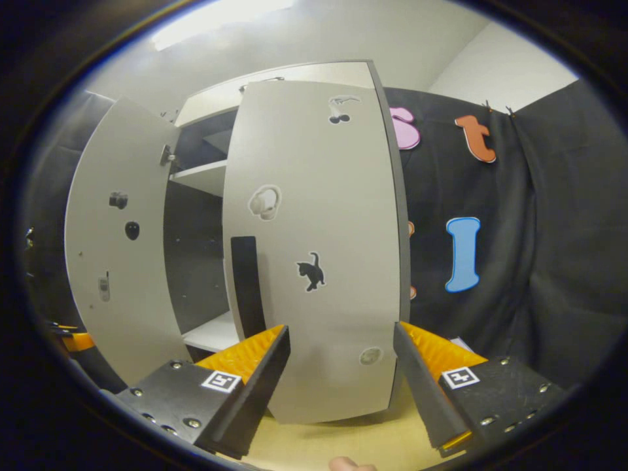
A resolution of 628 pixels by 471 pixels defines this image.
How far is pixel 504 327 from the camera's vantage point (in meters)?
0.59

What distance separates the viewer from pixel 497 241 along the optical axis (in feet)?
1.93

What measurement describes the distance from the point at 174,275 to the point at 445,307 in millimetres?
905

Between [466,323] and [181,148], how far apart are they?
1.21 m

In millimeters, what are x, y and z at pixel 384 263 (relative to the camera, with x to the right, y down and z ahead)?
(103, 46, 290)

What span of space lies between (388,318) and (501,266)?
707 mm

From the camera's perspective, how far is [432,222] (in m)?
0.63

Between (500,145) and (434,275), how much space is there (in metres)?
0.72

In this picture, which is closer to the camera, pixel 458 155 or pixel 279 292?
pixel 279 292

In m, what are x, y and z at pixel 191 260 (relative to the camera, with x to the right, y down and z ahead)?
(-0.353, 0.078, 0.524)

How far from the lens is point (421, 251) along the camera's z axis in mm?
643

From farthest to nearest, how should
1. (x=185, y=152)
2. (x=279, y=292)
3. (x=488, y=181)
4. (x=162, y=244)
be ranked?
(x=488, y=181), (x=185, y=152), (x=162, y=244), (x=279, y=292)

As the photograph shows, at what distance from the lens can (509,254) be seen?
1.894 feet

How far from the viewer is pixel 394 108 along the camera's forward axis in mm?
617

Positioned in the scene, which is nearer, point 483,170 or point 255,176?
point 255,176

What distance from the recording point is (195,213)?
548 millimetres

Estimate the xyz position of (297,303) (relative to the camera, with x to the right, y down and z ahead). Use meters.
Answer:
(-0.025, 0.107, 0.279)

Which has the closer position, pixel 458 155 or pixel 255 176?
pixel 255 176

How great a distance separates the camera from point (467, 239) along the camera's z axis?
61.4 centimetres

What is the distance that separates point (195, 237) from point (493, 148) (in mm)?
1168

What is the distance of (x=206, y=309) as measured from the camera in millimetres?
557

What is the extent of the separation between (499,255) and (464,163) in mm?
442

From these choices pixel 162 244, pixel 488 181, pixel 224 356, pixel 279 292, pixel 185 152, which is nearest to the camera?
pixel 224 356
